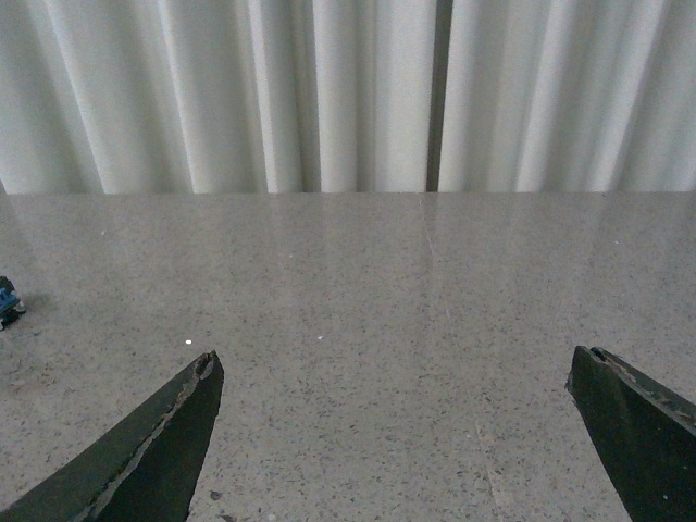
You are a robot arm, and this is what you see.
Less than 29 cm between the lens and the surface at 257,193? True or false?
false

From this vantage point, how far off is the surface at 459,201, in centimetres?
61.6 cm

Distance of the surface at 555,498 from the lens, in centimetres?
23.8 cm

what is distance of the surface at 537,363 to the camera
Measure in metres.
0.330 m

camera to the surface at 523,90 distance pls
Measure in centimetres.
60.5 cm

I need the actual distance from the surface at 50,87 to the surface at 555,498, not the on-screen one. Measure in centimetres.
78.3 cm

